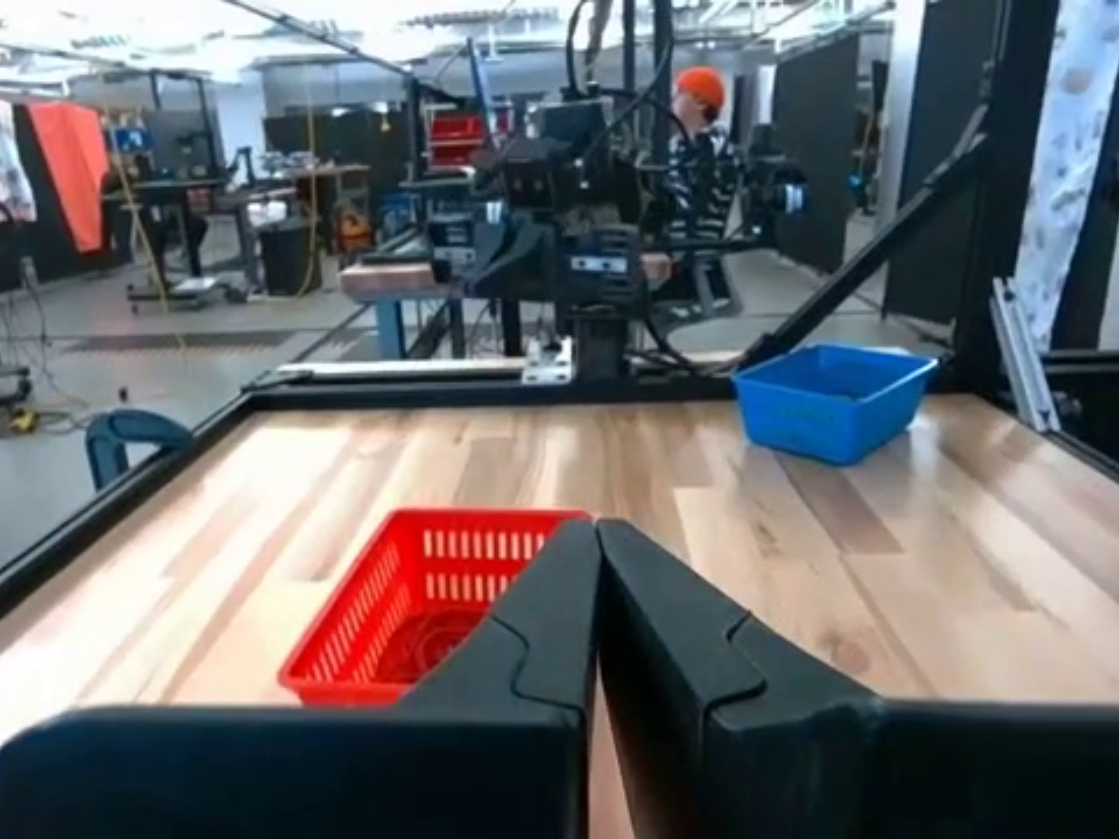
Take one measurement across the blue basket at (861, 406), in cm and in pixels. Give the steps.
Real span ≈ 15.2 cm
Edge pixels: (738, 392), (913, 414)
Span in pixels = sqrt((913 - 738)^2 + (414 - 392)^2) = 176 px
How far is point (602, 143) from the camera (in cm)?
60.5
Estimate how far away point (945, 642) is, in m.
0.378
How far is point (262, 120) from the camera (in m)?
4.831
